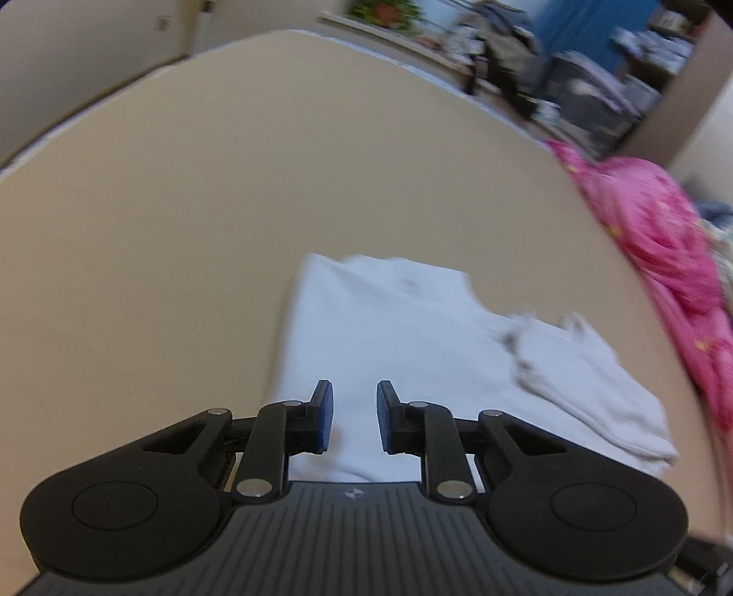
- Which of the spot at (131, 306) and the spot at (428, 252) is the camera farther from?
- the spot at (428, 252)
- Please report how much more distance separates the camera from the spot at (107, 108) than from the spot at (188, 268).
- 8.1 centimeters
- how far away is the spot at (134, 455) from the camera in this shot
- 6.1 centimeters
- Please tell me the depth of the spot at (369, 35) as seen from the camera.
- 139.3 centimeters
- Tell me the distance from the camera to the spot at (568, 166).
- 114.3 centimeters
